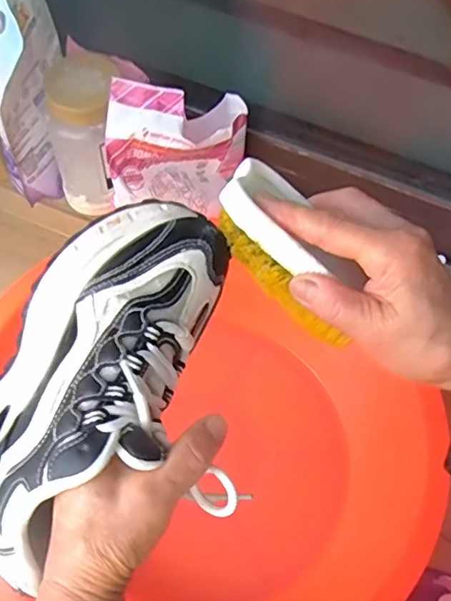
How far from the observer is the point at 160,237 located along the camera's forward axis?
30.4cm

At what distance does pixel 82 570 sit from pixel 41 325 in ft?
0.467

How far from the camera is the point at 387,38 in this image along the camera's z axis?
1.038 meters

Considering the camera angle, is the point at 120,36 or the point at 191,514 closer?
the point at 191,514

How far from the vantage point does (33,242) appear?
85.5 cm

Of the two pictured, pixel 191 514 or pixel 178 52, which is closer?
pixel 191 514

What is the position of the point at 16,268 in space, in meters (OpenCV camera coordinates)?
(-0.321, -0.043, 0.836)

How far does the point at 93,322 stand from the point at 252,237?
0.335ft

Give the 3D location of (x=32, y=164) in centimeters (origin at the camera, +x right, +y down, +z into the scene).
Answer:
(-26.3, -17.6, 76.7)

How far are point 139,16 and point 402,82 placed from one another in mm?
424

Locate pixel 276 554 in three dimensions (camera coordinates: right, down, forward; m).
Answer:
(0.062, 0.311, 0.617)

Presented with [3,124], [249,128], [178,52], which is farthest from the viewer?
[178,52]

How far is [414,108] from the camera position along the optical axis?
940 mm

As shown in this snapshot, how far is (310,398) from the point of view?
0.728 meters

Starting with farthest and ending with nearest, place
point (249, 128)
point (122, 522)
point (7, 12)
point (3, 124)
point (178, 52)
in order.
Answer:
point (178, 52)
point (249, 128)
point (3, 124)
point (7, 12)
point (122, 522)

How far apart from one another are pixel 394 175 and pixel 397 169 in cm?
1.0

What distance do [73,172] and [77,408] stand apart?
1.812ft

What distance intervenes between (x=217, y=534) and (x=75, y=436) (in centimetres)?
45.6

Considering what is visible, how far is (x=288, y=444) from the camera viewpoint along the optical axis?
0.709 m

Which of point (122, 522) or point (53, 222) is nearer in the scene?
point (122, 522)

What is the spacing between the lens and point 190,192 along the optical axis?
756mm

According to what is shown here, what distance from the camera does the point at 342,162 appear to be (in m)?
0.763

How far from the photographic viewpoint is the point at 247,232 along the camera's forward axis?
0.321 m
